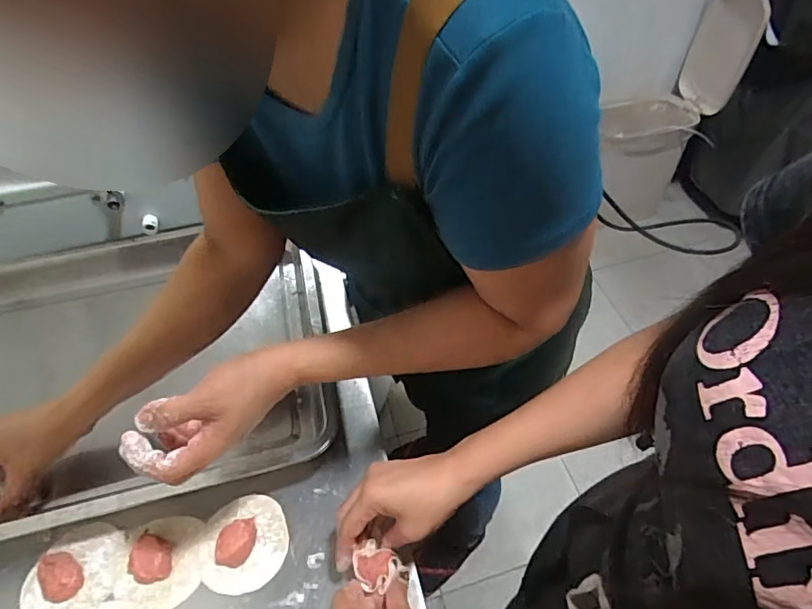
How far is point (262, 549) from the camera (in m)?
0.474
